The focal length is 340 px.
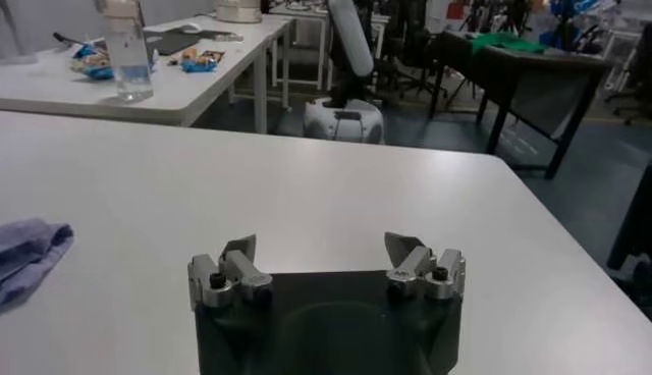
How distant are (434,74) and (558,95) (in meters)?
2.03

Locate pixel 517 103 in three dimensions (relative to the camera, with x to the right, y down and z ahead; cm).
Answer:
(130.4, -61.1, 233.7)

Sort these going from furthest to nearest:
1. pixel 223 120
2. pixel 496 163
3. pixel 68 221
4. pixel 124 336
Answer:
pixel 223 120 > pixel 496 163 > pixel 68 221 > pixel 124 336

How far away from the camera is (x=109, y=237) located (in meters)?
0.35

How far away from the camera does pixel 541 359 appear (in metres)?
0.27

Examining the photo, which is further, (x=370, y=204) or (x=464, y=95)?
(x=464, y=95)

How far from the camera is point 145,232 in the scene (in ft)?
1.18

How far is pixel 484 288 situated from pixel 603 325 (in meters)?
0.10

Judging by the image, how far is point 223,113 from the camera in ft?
9.48

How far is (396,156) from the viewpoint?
0.56m

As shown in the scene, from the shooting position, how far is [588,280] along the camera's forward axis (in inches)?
13.71

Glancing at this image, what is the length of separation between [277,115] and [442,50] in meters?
1.48

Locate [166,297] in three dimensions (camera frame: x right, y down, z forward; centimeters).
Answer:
(-14.3, 9.2, 29.3)

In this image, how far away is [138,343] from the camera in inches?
10.05

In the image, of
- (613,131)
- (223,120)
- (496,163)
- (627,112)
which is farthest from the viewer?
(627,112)

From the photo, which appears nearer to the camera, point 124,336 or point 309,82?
point 124,336

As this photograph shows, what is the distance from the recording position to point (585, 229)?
6.087ft

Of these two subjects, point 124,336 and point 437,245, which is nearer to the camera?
point 124,336

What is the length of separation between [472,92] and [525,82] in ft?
6.44

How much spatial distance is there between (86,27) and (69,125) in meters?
2.19

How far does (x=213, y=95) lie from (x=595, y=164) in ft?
9.61

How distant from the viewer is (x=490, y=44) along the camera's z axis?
2.18m

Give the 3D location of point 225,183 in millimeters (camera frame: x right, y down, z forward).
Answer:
(-140, -10, 454)
